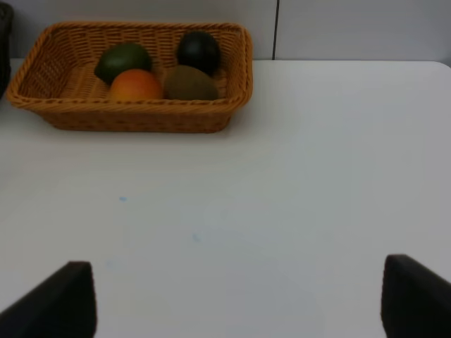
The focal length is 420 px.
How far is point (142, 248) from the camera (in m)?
0.43
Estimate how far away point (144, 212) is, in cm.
46.3
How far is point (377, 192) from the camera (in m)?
0.47
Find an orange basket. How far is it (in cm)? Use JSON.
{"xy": [134, 116], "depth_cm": 51.1}
